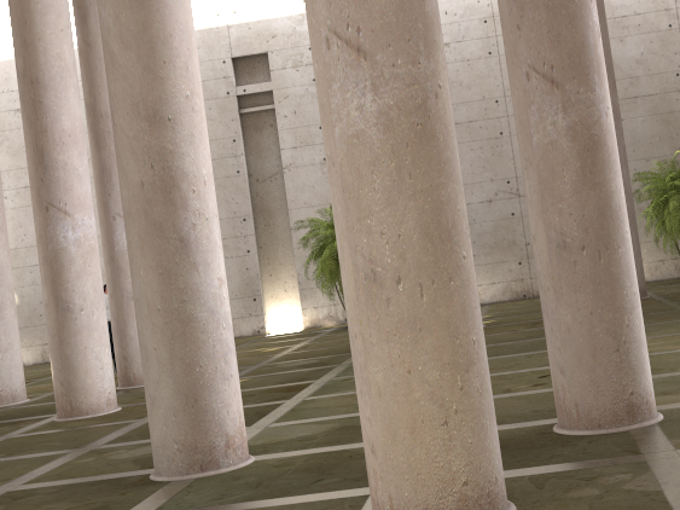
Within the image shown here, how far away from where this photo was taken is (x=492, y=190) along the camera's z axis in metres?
27.4

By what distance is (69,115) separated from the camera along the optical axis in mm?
14962

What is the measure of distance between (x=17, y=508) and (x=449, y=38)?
68.3ft

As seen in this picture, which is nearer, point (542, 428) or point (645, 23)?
point (542, 428)

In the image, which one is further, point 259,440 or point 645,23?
point 645,23

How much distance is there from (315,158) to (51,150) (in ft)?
45.1

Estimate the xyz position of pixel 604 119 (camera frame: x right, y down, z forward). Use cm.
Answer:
(210, -108, 834)

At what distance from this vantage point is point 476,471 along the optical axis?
607 centimetres

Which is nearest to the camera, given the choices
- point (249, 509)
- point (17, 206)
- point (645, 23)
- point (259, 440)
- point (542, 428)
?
point (249, 509)

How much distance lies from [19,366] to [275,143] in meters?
11.5

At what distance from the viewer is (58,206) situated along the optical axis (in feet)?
48.6

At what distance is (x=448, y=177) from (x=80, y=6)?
13.8 meters

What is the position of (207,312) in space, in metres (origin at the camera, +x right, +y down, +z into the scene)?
(-1.10, 0.47, 9.15)

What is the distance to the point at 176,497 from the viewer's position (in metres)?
8.33

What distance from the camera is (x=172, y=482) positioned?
8.97 metres

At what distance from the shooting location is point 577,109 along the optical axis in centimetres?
824

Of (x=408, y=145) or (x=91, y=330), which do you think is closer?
(x=408, y=145)

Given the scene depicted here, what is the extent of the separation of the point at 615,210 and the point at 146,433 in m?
6.31

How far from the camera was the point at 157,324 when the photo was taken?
9101mm

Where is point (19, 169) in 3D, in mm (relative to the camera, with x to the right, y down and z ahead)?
(-8555, -2312, 29494)

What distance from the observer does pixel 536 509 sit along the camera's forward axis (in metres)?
6.27

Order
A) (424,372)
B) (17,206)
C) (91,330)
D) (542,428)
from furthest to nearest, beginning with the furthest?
(17,206) → (91,330) → (542,428) → (424,372)

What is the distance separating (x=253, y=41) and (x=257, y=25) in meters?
0.44
